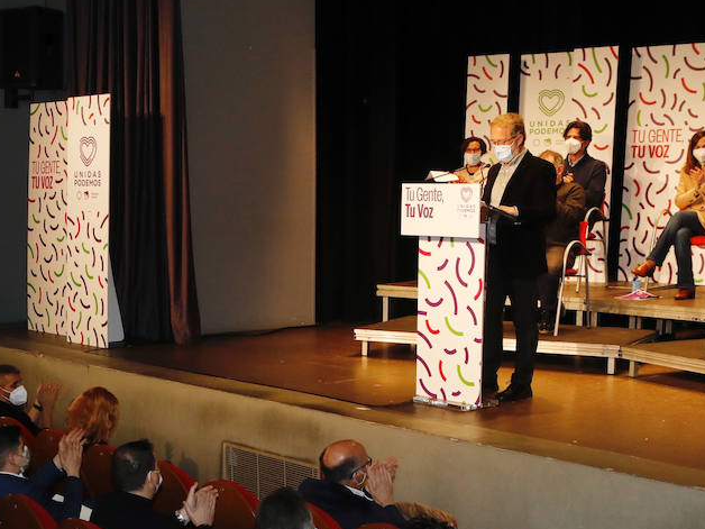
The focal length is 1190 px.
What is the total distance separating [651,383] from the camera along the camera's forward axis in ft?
22.2

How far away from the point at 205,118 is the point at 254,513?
16.0ft

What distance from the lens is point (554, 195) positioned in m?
6.00

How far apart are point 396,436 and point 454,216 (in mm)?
1067

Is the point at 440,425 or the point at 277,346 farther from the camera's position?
the point at 277,346

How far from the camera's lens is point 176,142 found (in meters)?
8.21

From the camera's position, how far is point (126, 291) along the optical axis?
841 cm

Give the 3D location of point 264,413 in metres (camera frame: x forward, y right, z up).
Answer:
(6.01, -0.44, -0.75)

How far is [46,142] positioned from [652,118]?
4.31 metres

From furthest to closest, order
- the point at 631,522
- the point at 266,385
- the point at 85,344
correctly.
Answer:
the point at 85,344 > the point at 266,385 > the point at 631,522

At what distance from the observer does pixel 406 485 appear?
5.38m

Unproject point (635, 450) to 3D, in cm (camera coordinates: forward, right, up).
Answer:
(509, 116, -77)

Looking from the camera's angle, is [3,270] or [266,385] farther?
[3,270]

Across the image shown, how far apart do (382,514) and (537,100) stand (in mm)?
5517

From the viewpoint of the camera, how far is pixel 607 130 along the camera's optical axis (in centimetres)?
900

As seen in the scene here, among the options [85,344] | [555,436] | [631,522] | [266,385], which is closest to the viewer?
[631,522]

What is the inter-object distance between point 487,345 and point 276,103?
3.63m

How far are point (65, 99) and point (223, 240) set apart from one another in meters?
1.64

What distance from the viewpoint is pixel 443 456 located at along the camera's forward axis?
521 centimetres

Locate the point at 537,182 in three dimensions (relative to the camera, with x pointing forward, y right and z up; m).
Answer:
(5.91, 0.87, 0.39)

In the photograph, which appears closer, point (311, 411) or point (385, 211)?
point (311, 411)

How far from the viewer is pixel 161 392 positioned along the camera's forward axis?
6.66 meters

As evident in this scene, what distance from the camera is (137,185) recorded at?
8439 millimetres
